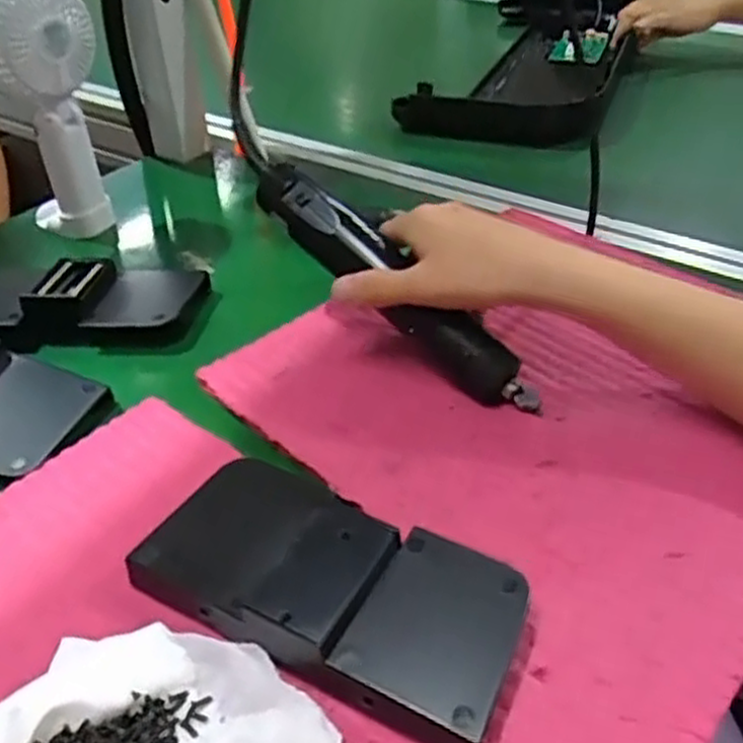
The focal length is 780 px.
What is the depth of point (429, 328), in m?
0.445
